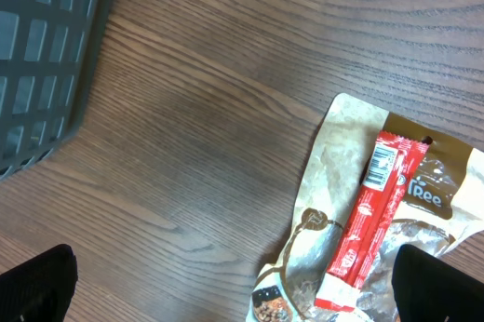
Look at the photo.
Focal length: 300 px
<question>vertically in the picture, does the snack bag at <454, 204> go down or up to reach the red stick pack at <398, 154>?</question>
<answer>Up.</answer>
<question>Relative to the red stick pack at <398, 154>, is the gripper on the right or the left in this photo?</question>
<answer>Left.</answer>
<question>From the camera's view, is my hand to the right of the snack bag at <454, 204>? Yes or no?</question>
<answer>No.</answer>
